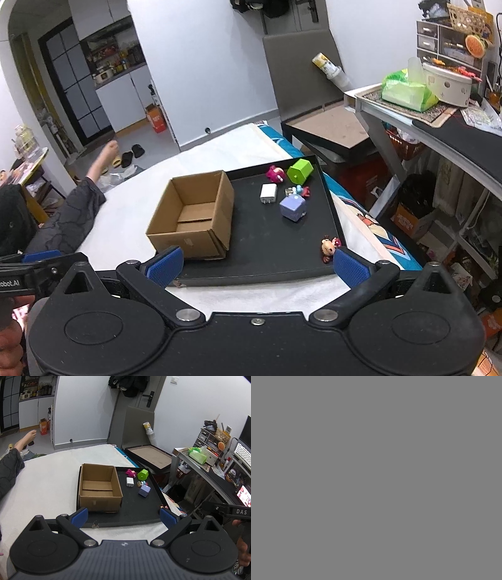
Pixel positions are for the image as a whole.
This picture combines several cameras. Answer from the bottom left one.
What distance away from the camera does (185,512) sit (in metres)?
1.105

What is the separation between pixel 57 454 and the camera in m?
0.669

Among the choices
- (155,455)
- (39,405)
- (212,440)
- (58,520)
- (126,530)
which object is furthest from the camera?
(39,405)

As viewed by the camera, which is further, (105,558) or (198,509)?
(198,509)

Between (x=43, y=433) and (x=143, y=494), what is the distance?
2197 millimetres

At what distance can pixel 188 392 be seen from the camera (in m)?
0.707

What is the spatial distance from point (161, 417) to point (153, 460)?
20.76 inches

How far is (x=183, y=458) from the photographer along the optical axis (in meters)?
0.563

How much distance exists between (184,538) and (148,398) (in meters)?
1.440

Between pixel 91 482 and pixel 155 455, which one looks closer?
pixel 91 482

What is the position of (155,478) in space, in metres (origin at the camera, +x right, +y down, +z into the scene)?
(0.269, -0.021, 0.981)

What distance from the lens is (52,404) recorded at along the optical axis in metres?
1.210

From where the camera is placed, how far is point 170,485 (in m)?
0.949

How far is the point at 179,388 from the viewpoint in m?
0.760

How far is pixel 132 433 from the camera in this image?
102.8 centimetres

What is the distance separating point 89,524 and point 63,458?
0.480 metres

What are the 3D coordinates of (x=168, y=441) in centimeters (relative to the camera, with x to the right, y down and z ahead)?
(44.1, -39.5, 107.8)
